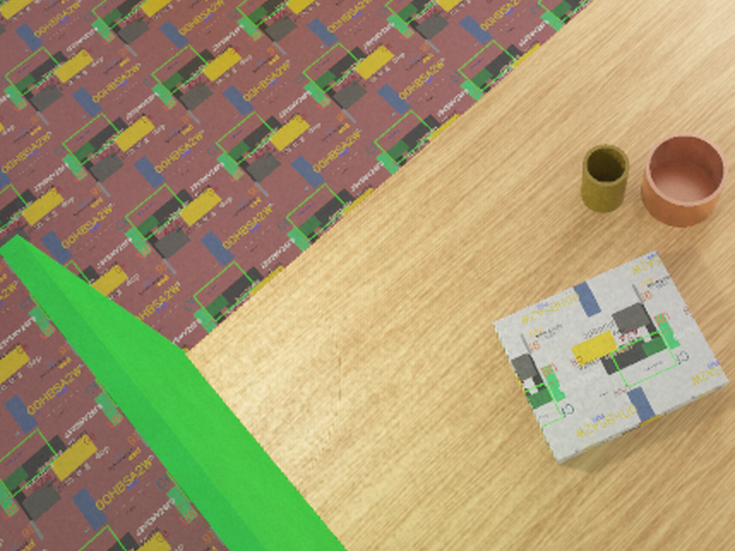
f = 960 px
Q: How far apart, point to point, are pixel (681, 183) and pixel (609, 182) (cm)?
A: 8.9
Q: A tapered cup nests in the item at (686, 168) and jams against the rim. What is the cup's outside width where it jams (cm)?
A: 8.6
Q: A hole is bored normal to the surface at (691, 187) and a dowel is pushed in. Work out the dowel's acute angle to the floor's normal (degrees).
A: 0
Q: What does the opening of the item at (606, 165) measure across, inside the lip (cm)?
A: 4.5
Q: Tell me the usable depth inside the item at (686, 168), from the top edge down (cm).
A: 6.7
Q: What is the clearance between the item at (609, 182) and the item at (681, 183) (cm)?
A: 1.9
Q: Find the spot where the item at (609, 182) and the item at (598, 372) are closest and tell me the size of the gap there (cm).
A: 7.6
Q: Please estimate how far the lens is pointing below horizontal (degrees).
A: 69
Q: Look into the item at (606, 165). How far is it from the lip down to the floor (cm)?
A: 8.1
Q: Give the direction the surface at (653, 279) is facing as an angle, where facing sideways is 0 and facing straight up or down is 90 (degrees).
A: 90
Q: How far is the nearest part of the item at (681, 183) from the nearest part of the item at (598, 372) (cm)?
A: 4.6
